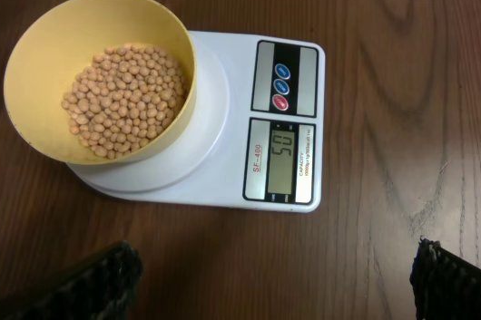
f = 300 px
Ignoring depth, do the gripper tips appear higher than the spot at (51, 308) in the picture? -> yes
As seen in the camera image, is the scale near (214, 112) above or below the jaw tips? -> above
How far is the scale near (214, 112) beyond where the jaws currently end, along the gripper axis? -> approximately 15.2 centimeters
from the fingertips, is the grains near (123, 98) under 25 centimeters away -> yes
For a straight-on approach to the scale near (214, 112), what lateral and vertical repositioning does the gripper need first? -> left by 5.0 centimeters / up by 0.1 centimeters
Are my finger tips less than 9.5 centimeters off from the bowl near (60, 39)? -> no
